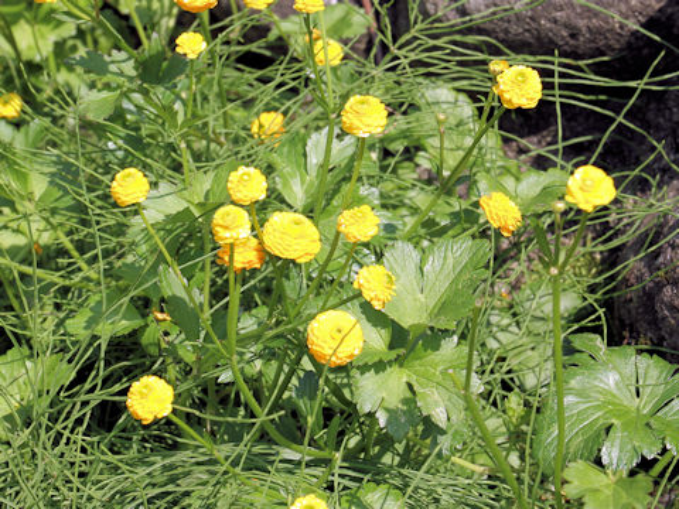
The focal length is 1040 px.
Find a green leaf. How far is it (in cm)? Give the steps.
Position in the image: (434, 282)
Endpoints: (388, 314), (488, 245)
Size in pixels = √((488 - 388)² + (314 - 245)²) = 121 px
Actual size ≈ 5.7 cm
Depth = focal length × actual size / size in pixels = 1040 × 5.7 / 121 = 49.0 cm
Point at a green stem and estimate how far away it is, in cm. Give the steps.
Position in the image: (453, 174)
Endpoints: (403, 239), (502, 106)
Size in pixels = √((502 - 403)² + (239 - 106)²) = 166 px
Actual size ≈ 7.9 cm
Depth = focal length × actual size / size in pixels = 1040 × 7.9 / 166 = 49.5 cm
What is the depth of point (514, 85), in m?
0.448
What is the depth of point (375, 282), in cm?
43.9
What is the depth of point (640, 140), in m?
0.642
